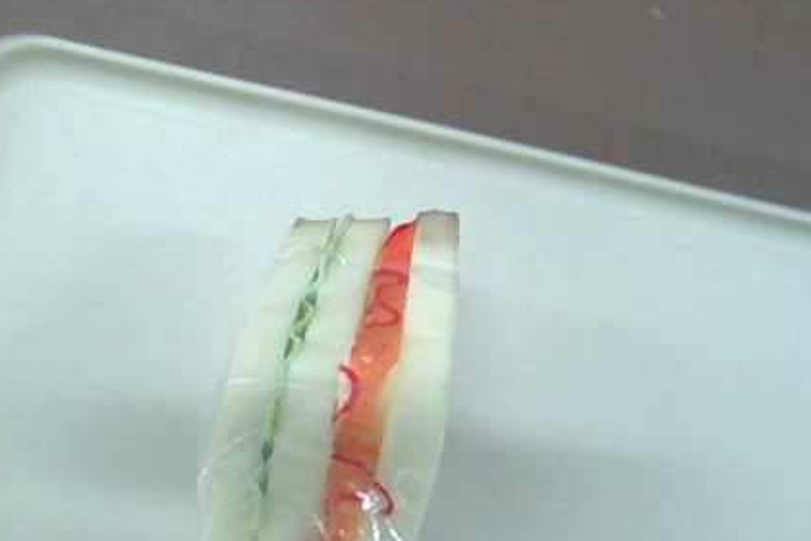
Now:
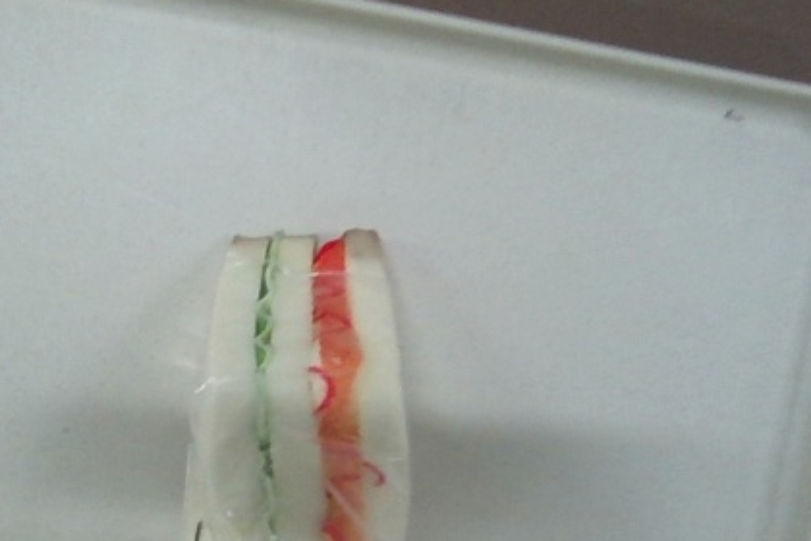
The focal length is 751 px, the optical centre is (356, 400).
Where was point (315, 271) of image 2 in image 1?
moved
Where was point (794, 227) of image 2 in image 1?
out of view
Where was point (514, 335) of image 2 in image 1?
[626, 424]
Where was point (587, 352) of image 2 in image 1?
[686, 441]
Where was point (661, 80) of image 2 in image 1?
[764, 220]
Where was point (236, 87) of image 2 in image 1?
[417, 212]
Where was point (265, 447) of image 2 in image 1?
moved
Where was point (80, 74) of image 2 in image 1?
[293, 195]
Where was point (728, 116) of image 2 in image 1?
out of view
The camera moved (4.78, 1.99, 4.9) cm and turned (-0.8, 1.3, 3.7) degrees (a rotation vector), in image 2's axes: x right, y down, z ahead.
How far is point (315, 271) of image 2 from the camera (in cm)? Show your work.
Match in image 1: it moved, so can't triangulate
Depth by eye ≈ 19.9 cm
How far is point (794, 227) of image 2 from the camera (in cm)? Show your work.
Match in image 1: out of view, so can't triangulate
Depth by eye ≈ 25.3 cm
